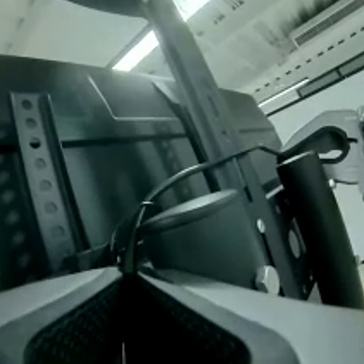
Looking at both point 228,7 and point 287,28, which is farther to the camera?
point 287,28

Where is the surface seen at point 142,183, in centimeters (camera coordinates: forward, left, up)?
(25.7, 3.9, -0.2)

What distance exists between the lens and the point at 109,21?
5.135 feet

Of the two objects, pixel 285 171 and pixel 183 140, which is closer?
pixel 285 171

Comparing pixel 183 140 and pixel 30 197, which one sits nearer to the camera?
pixel 30 197

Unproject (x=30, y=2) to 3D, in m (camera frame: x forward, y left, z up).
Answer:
(1.186, 0.905, 1.115)

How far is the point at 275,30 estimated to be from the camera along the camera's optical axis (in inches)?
111.62

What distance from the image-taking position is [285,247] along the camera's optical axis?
0.256 m

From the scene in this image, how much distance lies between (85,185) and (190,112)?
0.108m

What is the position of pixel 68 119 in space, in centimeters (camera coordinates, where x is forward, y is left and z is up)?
(22.4, 10.7, 5.8)

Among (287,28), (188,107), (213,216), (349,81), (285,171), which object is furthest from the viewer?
(287,28)

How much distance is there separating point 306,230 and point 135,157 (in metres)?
0.197

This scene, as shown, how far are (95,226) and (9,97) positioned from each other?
120 mm

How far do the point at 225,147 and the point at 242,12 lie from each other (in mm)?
2520

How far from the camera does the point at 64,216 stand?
15.7cm

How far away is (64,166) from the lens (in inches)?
6.46

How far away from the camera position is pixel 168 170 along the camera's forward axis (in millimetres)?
295

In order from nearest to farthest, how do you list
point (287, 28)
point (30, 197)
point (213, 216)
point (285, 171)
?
point (213, 216)
point (30, 197)
point (285, 171)
point (287, 28)

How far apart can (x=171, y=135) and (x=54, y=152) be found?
18.5 centimetres

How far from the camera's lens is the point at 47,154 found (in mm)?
161

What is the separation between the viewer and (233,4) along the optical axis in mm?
2096

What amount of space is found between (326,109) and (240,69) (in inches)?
102.19

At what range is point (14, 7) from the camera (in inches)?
45.85
